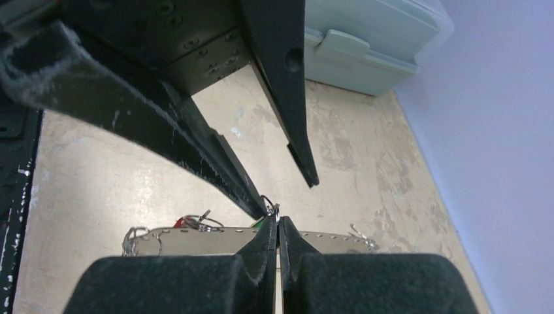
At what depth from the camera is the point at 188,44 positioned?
109mm

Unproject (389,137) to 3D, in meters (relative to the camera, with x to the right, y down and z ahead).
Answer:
(0.241, -0.052, 0.640)

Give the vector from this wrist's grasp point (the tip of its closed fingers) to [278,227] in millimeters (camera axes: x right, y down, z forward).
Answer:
(0, 1, -32)

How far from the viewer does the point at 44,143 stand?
33.4 cm

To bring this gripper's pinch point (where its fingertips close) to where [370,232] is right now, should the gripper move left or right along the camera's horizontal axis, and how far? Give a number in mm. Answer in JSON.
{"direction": "right", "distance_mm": 155}

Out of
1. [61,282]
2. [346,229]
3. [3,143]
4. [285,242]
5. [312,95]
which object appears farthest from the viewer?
[312,95]

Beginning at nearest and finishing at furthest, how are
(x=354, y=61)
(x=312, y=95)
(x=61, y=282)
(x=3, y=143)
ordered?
1. (x=61, y=282)
2. (x=3, y=143)
3. (x=354, y=61)
4. (x=312, y=95)

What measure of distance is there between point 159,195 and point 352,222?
30.9 centimetres

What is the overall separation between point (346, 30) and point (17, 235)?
1.740ft

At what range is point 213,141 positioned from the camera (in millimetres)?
139

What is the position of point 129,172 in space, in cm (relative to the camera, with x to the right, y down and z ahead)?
(-19.7, 1.5, 36.2)

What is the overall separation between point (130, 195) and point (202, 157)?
0.919 feet

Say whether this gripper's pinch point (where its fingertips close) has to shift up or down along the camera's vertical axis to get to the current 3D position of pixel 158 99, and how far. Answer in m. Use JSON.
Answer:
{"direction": "up", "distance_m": 0.048}

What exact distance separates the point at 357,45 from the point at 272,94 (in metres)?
0.448

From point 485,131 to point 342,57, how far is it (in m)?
0.343

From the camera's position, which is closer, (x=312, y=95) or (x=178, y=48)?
(x=178, y=48)

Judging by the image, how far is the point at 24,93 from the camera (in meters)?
0.069

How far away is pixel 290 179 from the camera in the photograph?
18.40 inches

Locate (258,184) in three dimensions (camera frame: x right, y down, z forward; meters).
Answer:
(-0.037, 0.037, 0.437)

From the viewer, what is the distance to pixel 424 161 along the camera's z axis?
66.0 cm

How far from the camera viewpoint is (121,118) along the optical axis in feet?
0.303

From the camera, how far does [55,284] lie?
0.924ft

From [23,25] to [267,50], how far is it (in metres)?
0.066

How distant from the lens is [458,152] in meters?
0.628

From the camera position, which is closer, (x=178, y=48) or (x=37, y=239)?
(x=178, y=48)

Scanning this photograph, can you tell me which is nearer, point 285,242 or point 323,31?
point 285,242

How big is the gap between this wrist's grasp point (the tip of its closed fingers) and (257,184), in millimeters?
291
